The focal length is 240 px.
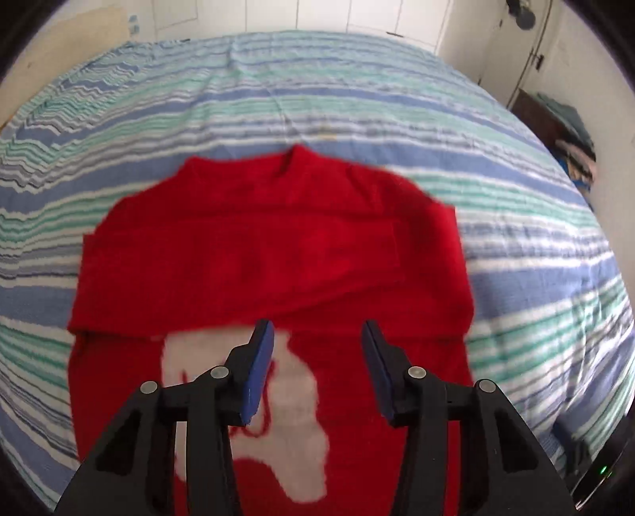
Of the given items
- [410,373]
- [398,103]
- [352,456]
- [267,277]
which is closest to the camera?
[410,373]

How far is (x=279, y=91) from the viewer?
1.407ft

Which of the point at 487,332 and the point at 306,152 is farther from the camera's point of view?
the point at 306,152

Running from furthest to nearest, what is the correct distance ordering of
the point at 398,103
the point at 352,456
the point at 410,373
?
the point at 398,103
the point at 352,456
the point at 410,373

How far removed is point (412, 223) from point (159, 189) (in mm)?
320

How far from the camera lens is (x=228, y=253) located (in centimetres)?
22.9

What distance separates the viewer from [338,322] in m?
0.200

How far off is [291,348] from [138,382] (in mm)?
146

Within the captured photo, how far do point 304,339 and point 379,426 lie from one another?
0.095 metres

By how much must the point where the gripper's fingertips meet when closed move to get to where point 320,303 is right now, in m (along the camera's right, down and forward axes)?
(0.005, 0.001, 0.077)

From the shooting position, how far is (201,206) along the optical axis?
25.7 cm

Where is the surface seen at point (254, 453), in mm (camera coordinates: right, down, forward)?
(-45, 145, 139)

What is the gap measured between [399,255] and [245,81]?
563mm

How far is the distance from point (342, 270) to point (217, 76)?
662 millimetres

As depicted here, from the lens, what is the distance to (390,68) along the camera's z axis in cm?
60.3

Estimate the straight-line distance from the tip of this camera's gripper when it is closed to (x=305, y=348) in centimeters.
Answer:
6.7

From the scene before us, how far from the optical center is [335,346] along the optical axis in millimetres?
189

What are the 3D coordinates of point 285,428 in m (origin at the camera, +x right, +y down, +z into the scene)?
(-0.022, 0.126, 0.153)

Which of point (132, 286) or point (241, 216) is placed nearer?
point (132, 286)

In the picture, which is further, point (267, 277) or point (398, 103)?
point (398, 103)

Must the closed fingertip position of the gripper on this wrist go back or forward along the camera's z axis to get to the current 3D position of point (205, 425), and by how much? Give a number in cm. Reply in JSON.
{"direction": "back", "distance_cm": 8.1}

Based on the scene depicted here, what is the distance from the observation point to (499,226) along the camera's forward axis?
0.899 ft

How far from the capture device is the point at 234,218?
25.3cm

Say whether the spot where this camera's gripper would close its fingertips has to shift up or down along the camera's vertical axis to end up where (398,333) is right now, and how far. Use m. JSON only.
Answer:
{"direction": "down", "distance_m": 0.027}

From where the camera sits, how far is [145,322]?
176 millimetres

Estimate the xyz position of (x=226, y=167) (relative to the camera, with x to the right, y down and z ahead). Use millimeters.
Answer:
(-118, -125, 292)

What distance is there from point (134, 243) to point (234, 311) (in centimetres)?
15.4
